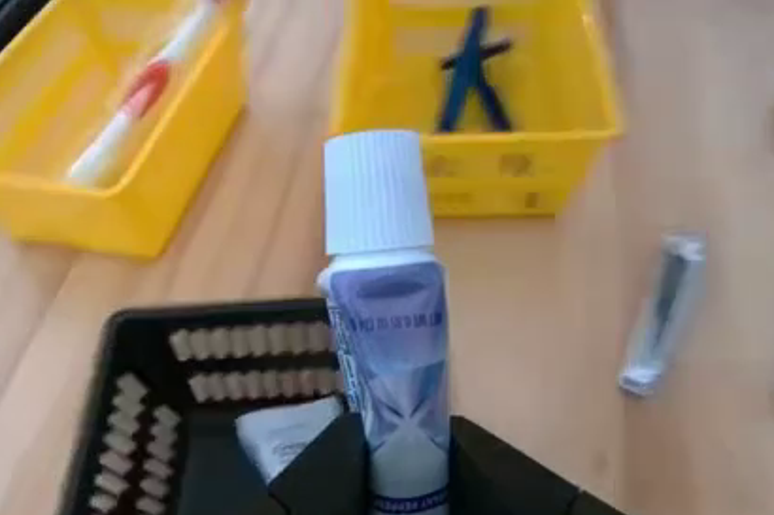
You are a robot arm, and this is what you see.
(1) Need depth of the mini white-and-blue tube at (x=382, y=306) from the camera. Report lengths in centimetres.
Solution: Roughly 8.7 centimetres
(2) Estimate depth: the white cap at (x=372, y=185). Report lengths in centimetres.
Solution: Roughly 9.2 centimetres
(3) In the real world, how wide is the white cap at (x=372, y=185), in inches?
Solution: Roughly 0.6 inches
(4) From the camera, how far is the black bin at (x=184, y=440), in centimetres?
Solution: Roughly 23.3 centimetres
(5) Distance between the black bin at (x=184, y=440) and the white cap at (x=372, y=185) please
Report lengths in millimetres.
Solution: Roughly 168 millimetres
